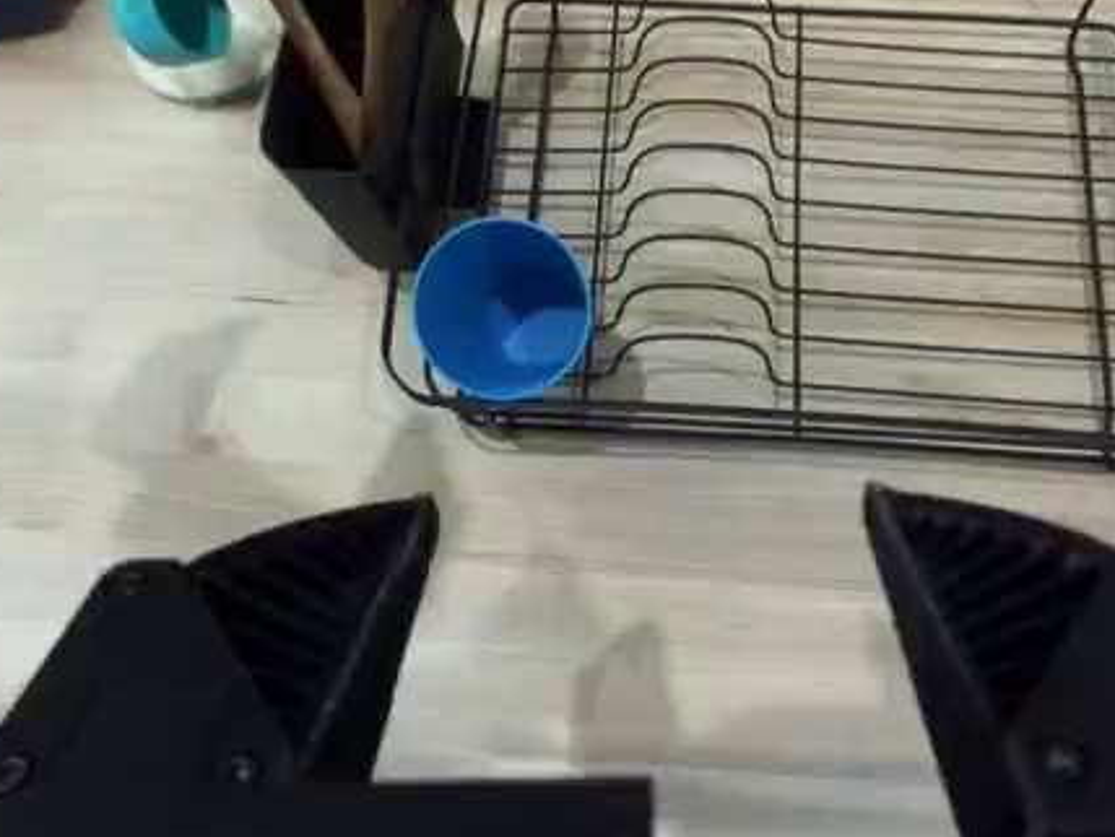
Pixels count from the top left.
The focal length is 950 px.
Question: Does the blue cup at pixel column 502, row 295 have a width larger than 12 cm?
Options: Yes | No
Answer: No

